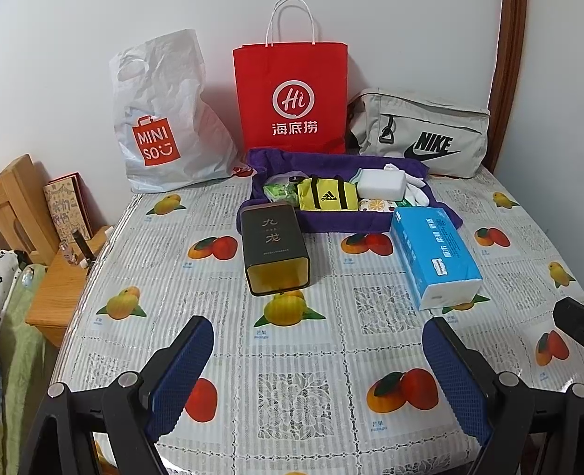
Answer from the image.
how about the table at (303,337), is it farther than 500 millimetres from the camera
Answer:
No.
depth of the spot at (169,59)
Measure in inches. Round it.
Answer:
15 inches.
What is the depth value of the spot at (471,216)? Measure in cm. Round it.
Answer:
49 centimetres.
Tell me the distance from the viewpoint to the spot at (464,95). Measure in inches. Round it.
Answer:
25 inches.
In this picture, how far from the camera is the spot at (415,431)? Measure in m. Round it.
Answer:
0.23 metres.
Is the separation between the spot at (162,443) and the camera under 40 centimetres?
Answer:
Yes.
